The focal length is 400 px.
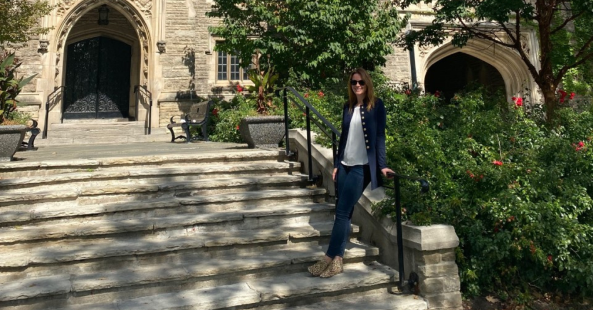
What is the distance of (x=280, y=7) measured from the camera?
434 inches

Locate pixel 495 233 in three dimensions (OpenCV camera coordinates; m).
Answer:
(1.96, 0.78, 3.96)

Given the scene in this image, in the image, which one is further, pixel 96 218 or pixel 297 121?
pixel 297 121

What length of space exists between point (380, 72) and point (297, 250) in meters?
8.53

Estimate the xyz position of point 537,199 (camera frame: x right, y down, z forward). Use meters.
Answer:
(2.58, 0.48, 4.30)

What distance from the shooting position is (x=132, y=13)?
13.6m

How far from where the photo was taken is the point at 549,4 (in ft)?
26.0

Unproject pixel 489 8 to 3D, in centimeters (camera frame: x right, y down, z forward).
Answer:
(344, -262, 718)

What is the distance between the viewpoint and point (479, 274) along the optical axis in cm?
377

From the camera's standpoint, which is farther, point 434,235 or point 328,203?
point 328,203

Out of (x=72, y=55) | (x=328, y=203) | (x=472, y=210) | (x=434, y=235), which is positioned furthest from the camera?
(x=72, y=55)

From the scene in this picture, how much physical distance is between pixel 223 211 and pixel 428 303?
2310mm

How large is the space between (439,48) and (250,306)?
1490 centimetres

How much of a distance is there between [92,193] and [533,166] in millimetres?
4934

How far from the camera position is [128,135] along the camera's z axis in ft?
40.7

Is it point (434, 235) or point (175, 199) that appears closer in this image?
point (434, 235)

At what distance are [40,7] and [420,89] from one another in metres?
9.13

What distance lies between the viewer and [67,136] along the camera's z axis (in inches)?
466

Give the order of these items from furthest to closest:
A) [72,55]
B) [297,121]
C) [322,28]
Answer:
[72,55] > [322,28] > [297,121]

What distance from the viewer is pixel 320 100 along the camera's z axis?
8125mm

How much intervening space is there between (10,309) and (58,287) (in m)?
0.31

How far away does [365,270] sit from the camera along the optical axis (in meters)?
3.62

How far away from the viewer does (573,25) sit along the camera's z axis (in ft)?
53.3
